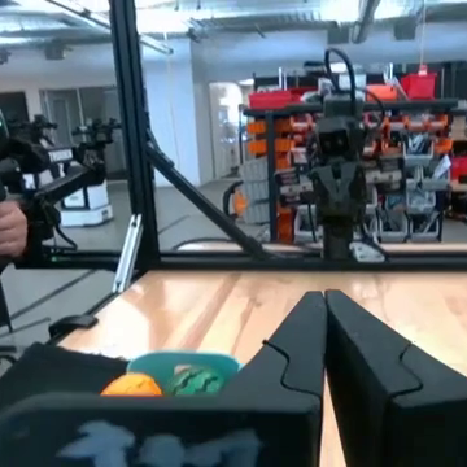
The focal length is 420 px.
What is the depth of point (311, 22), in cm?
466.9
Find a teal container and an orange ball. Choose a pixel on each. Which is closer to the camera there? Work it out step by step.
Teal container: at (156, 363), depth ≈ 38.1 cm
Orange ball: at (136, 383), depth ≈ 31.4 cm
Comparison: 31.4 < 38.1
Closer: orange ball
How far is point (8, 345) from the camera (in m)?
2.15
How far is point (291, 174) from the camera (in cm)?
61.8
